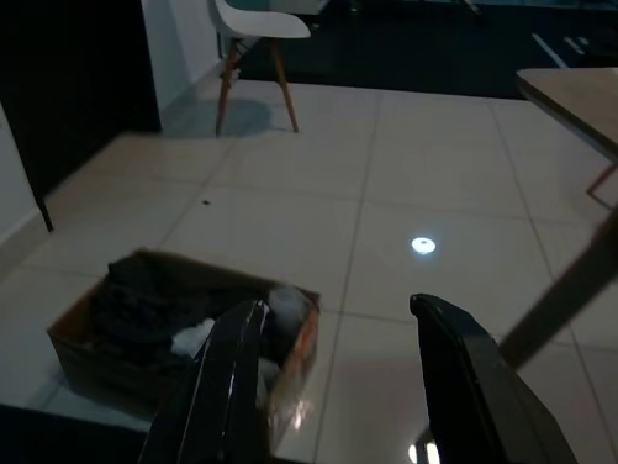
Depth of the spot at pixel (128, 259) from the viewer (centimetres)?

About 107.0 cm.

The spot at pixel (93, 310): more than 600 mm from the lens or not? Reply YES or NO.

YES.

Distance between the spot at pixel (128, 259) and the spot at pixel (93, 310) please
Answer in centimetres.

About 13.8 cm.

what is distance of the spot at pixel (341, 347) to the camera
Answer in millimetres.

About 1128 mm.

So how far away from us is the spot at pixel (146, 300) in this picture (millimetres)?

About 944 mm.

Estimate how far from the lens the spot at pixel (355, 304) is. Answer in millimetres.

About 1248 mm.

